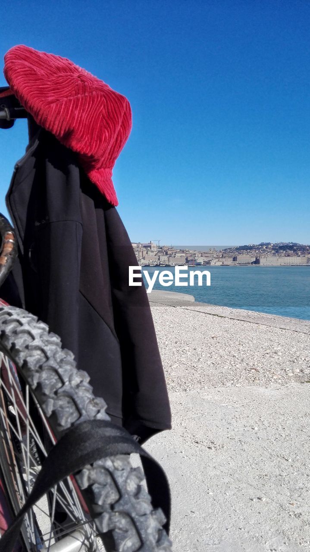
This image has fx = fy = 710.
Estimate the distance from the camera to the jacket sleeve seen at (135,340). (in cm)
118.1
Give the depth of the ribbed knit hat relative to the camera. (in cm)
110.2
please estimate depth for the spot at (233,467)
(in cm)
157.8
Give an estimate of the distance between the jacket sleeve seen at (135,340) and the ribbed knit hat seen at (72,109). (in cm)
38.6
Is the distance from the camera to the spot at (114,246) smaller than the distance from the camera to the spot at (204,471)? Return a boolean.
True
How far are the spot at (43,234) and the spot at (233,467) from each other, in cm?
75.8
So how far is the spot at (204,471) from the spot at (114,246), in cm?
62.1
Let me know the depth of the spot at (43,234). (in cm)
112.1
